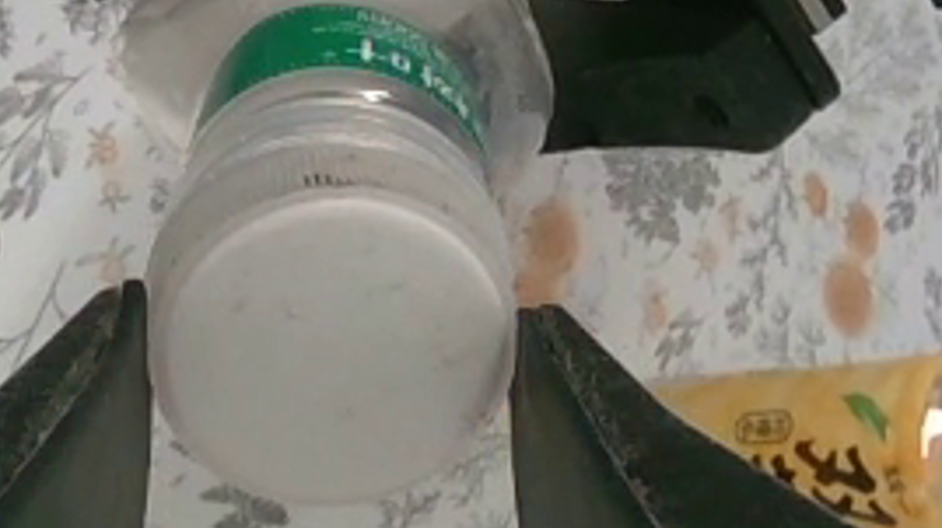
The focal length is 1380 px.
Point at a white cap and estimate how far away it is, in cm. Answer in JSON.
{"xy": [334, 316], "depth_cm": 14.1}
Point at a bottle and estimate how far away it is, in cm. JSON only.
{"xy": [919, 449], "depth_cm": 43.8}
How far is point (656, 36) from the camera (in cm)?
23.8
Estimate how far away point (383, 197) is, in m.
0.138
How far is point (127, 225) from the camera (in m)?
0.484
